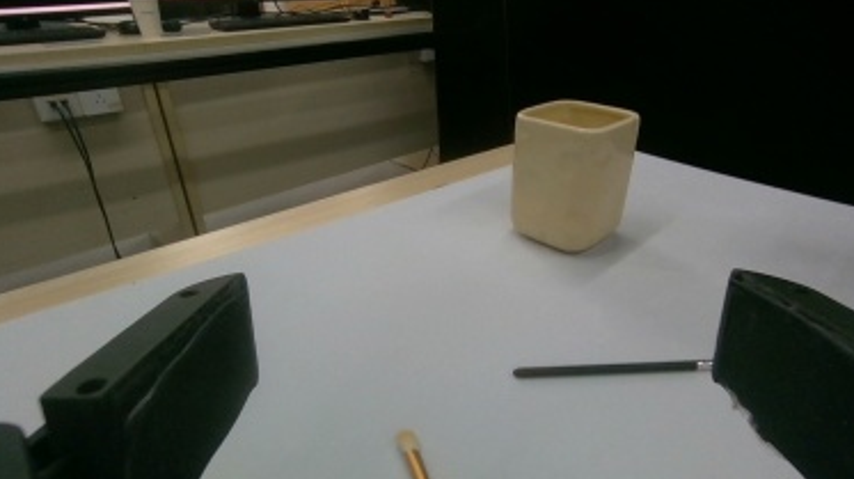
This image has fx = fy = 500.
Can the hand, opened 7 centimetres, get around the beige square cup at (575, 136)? no
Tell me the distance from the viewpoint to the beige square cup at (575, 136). Somewhere near 37.5 centimetres.
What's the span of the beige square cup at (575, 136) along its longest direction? 13.8 centimetres or so.
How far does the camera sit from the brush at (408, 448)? Depth: 25.4 centimetres.
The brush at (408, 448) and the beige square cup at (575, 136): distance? Looks like 25.5 centimetres.
